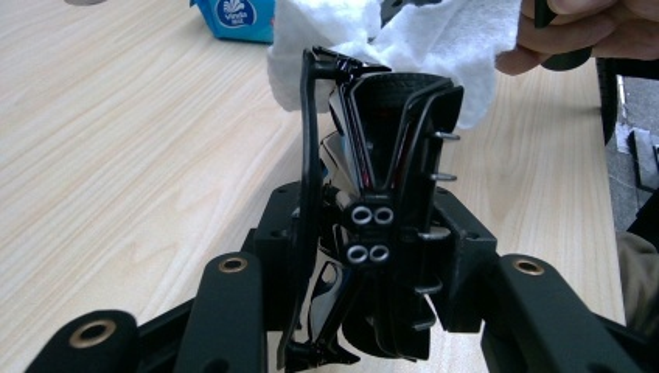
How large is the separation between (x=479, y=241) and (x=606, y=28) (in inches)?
5.79

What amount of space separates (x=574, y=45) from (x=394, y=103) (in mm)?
133

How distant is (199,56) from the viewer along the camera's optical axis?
303 mm

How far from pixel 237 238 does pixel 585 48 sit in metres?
0.208

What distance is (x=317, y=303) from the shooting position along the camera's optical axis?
0.083m

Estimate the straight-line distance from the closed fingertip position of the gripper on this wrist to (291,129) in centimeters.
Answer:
15.0

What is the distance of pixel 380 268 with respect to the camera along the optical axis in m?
0.072

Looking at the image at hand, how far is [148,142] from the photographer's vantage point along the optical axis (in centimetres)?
23.5

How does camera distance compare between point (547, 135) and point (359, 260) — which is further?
point (547, 135)

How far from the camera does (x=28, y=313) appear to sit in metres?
0.163

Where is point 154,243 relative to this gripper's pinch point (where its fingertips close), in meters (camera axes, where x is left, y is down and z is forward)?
(0.108, 0.026, 0.076)

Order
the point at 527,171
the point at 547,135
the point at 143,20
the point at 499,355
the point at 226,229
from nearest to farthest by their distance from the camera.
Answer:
the point at 499,355, the point at 226,229, the point at 527,171, the point at 547,135, the point at 143,20

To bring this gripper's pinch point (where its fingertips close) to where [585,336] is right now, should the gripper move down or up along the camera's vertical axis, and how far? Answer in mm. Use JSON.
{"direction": "down", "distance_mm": 16}

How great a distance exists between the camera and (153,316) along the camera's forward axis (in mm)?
164

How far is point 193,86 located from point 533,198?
26.8 centimetres

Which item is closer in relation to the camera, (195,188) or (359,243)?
(359,243)

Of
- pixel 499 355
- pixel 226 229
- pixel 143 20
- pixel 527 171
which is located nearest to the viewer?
pixel 499 355

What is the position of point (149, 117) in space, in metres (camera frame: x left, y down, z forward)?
(0.134, -0.052, 0.252)

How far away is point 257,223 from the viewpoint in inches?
7.82

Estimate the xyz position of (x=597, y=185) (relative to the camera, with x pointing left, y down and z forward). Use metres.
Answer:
(-0.184, 0.000, 0.227)

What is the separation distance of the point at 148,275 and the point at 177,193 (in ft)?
0.178

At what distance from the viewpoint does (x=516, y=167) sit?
23.5cm

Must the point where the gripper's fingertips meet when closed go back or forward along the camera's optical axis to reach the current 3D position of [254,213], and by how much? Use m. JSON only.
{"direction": "forward", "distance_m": 0.090}

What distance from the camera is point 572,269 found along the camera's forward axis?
0.617 feet

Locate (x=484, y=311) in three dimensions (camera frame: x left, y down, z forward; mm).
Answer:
(-34, 28, 73)

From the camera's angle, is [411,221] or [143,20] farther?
[143,20]

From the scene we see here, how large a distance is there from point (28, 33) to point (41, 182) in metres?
0.204
